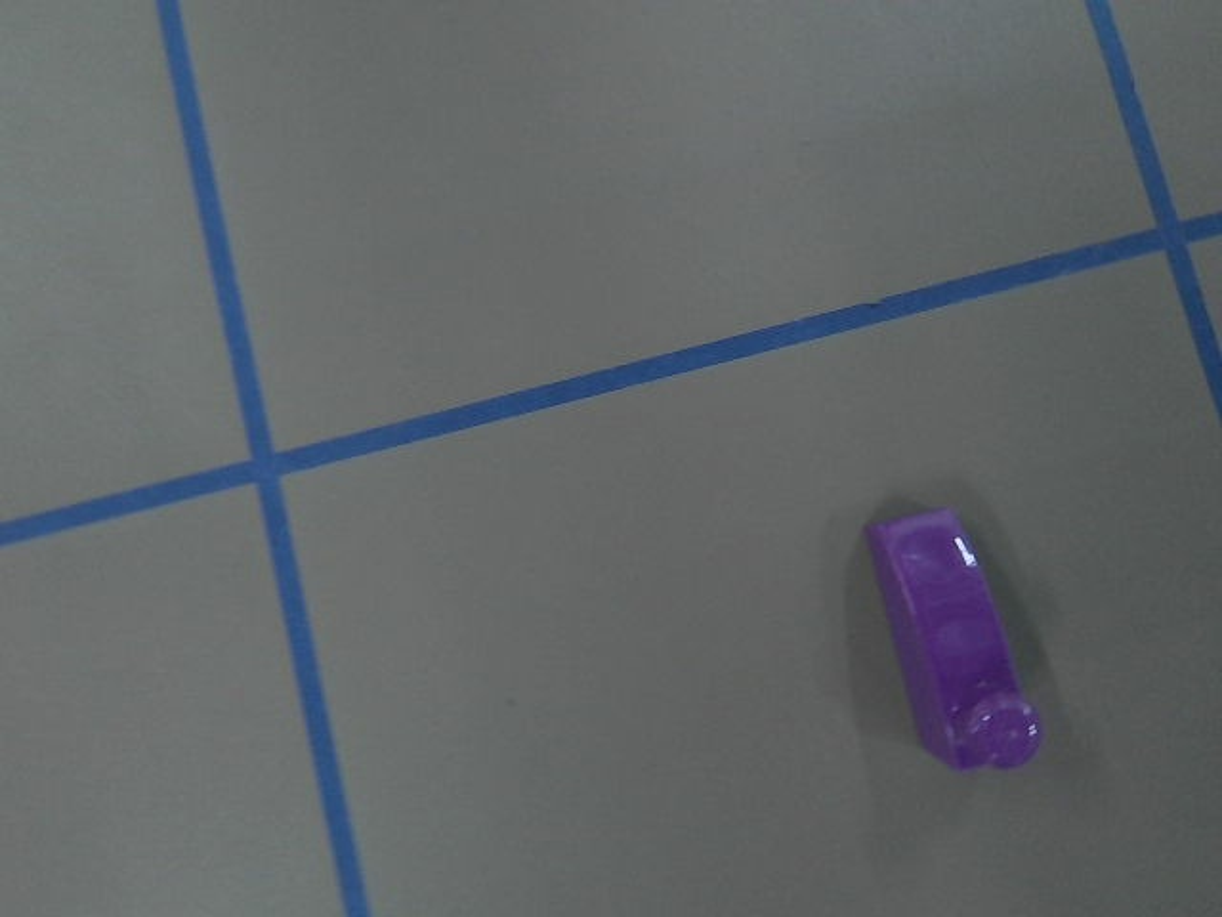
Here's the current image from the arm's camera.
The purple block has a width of 4.0 cm.
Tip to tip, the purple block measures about 9.8 cm.
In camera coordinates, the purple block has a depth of 33.6 cm.
